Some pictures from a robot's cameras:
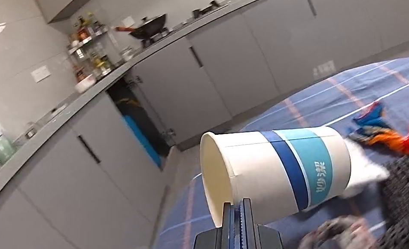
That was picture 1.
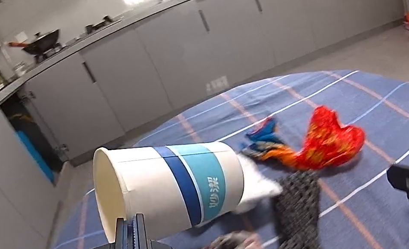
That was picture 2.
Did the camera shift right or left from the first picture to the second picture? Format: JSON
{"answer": "right"}
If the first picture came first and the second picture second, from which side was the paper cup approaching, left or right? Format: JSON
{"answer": "right"}
